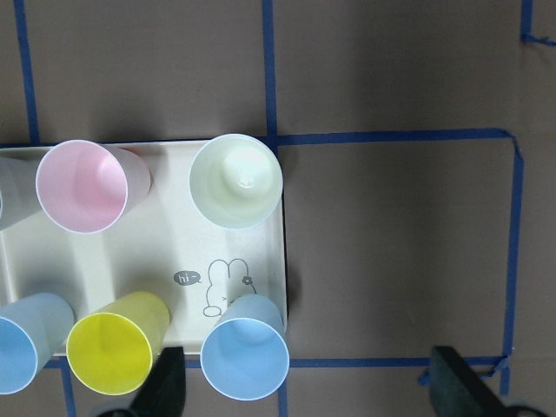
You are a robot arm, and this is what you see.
The white cup seen at (236, 182) lies roughly 0.26 m from the fingertips.
Compared with the fingertips, the light blue IKEA cup seen at (37, 321) sits off to the side by 0.24 m to the left.
Looking through the camera, the light blue IKEA cup seen at (37, 321) is about 0.38 m away.
